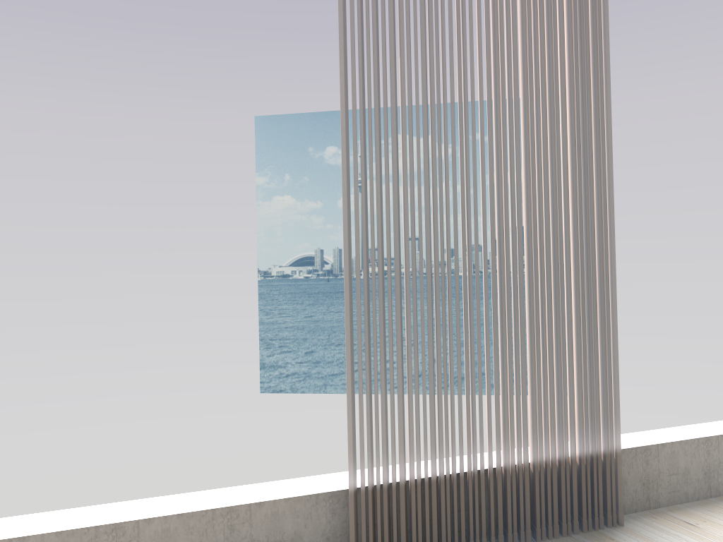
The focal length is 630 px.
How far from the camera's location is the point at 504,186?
2.24 meters

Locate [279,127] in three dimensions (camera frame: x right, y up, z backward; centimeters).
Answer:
(-434, 758, -3305)

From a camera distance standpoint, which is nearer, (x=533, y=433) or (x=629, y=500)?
(x=533, y=433)

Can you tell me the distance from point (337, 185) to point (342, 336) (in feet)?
25.6

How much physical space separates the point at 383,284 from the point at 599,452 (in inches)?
42.5

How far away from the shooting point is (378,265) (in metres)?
2.06

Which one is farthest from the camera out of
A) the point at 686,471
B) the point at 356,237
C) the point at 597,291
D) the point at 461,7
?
the point at 686,471

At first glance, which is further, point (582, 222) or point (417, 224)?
point (417, 224)

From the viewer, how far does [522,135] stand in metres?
2.31

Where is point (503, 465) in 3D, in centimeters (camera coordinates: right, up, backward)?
(51, -70, -226)

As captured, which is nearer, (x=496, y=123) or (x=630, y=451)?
(x=496, y=123)

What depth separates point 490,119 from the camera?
2.22 meters

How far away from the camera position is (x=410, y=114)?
2113 millimetres

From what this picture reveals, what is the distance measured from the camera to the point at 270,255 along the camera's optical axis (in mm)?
33050

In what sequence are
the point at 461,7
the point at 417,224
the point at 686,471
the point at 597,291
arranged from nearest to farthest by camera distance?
the point at 461,7 → the point at 597,291 → the point at 686,471 → the point at 417,224

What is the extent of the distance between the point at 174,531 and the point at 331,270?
30625 millimetres

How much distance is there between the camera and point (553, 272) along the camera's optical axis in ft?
7.65

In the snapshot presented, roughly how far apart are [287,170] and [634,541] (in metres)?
31.7

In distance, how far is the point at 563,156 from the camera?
235 centimetres

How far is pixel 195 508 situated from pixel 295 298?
31024 millimetres

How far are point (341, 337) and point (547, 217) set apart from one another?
99.5ft

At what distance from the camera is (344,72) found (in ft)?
6.66

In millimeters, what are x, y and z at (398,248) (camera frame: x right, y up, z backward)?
(123, 74, -2083)
